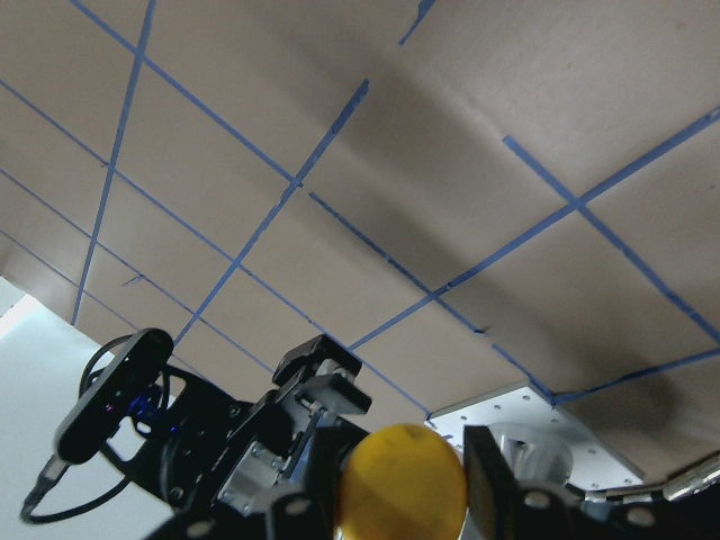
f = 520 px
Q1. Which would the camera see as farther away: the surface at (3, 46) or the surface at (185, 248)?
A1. surface at (185, 248)

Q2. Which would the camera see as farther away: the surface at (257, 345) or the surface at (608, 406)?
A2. surface at (257, 345)

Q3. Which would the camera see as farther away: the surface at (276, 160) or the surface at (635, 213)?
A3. surface at (276, 160)

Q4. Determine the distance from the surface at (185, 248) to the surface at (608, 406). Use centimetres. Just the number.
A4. 69.7

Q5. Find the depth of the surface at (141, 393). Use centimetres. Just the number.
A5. 31.8

